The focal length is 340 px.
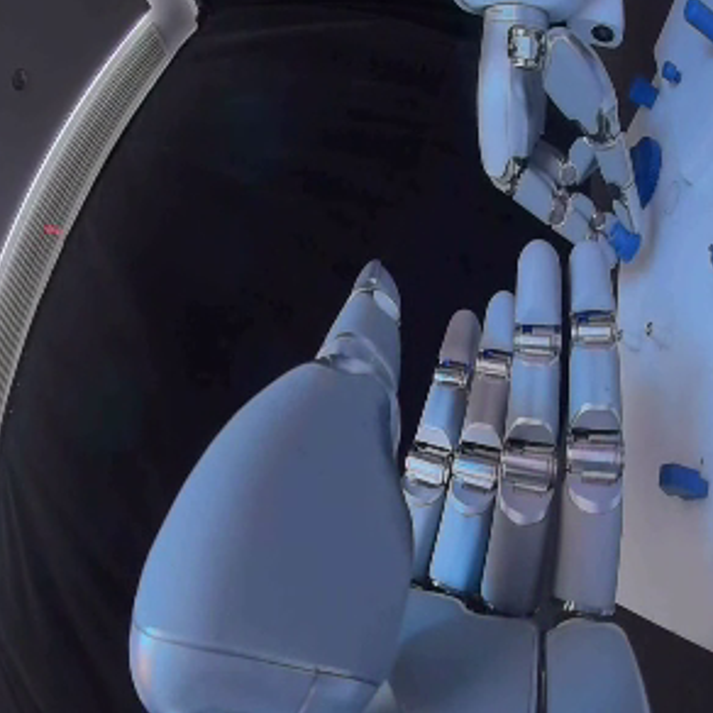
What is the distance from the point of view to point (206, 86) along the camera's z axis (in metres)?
1.013

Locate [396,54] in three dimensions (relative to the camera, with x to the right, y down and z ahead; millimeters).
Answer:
(122, -764, 886)

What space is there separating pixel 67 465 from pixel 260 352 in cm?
60.6

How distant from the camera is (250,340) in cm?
67.4

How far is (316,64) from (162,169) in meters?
0.561

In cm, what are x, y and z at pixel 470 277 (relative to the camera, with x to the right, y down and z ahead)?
(22.8, -13.1, 64.1)

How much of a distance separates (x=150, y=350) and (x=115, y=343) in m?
0.137

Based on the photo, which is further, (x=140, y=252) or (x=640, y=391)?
(x=140, y=252)

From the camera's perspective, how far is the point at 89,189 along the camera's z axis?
3.091ft

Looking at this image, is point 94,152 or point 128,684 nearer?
point 128,684

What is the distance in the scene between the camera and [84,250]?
0.873 meters

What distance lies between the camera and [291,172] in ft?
2.606

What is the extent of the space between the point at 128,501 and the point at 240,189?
67.3 cm

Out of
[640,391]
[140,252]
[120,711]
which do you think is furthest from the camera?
[140,252]

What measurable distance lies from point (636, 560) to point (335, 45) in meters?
1.274

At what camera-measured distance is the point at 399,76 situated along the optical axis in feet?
2.787

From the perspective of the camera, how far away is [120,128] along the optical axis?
101.3 cm

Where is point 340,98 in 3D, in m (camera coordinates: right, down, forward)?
(-0.047, -0.596, 0.854)

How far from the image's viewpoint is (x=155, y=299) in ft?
2.462

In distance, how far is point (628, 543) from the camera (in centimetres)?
15.3

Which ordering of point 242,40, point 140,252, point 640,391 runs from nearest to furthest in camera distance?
1. point 640,391
2. point 140,252
3. point 242,40

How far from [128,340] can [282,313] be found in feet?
1.414

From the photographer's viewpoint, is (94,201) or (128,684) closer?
(128,684)
